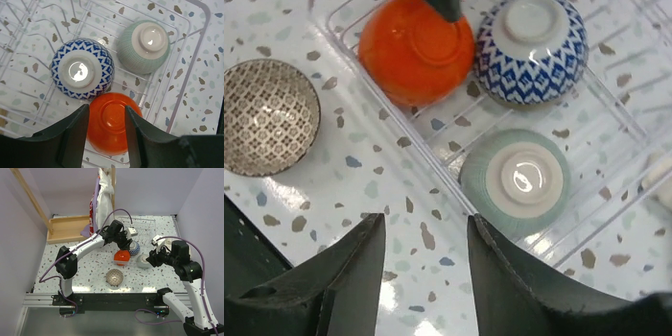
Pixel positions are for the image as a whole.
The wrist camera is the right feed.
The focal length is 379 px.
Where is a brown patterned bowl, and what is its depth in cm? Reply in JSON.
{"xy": [259, 116], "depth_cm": 41.0}
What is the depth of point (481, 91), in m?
0.43
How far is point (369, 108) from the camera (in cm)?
42.4
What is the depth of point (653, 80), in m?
0.43
